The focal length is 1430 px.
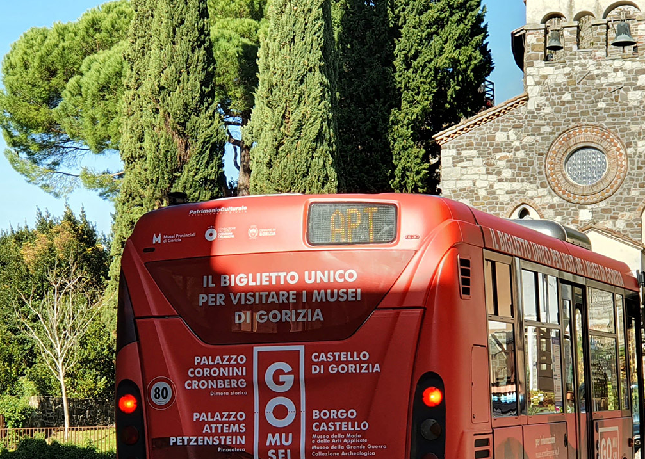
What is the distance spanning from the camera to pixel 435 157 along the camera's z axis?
43805 mm

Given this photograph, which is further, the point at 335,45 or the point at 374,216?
the point at 335,45

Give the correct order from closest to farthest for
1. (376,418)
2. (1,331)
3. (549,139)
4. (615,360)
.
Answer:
(376,418), (615,360), (549,139), (1,331)

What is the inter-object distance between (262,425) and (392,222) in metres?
1.49

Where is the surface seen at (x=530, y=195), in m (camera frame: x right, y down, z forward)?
(6.08, -1.01, 42.78)

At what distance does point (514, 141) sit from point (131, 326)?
34.4m

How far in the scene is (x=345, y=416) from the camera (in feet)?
28.5

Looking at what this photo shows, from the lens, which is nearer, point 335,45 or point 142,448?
point 142,448

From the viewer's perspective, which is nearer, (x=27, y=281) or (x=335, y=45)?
(x=335, y=45)

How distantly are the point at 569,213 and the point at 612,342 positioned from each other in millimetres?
29427

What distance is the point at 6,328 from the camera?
53448 mm

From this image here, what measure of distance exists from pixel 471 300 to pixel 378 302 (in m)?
0.60

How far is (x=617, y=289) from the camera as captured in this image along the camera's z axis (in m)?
13.7

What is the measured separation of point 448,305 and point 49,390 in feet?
137

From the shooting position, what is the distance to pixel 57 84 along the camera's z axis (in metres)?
50.0

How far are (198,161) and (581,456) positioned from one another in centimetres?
2338

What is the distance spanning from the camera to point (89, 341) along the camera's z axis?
157 ft

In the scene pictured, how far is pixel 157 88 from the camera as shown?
34.6 meters

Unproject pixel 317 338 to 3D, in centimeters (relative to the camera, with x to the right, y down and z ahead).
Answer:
(-3, 67, 886)

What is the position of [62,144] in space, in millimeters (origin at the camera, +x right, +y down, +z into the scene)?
(-9268, -3034, 50484)

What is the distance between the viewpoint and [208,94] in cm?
3490

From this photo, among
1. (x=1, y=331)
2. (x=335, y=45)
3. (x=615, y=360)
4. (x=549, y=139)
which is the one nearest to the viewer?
(x=615, y=360)

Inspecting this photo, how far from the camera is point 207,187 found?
1355 inches
